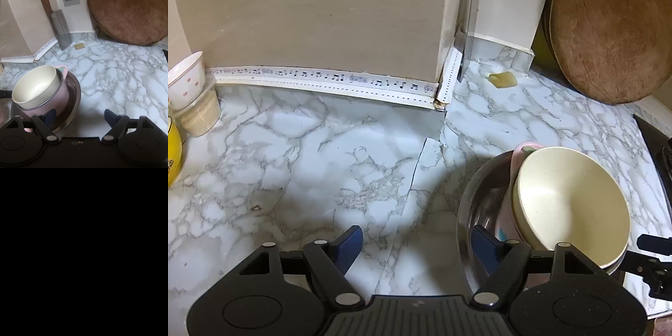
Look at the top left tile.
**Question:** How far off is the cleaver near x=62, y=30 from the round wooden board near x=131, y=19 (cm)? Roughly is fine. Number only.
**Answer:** 31

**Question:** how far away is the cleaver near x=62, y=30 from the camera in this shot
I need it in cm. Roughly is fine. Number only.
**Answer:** 39

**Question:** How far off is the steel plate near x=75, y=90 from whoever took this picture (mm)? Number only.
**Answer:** 205

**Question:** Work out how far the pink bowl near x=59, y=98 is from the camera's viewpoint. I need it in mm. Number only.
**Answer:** 173

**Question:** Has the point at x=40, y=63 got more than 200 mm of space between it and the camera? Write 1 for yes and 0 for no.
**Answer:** 1

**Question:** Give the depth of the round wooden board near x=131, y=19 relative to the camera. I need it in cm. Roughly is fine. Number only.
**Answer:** 29

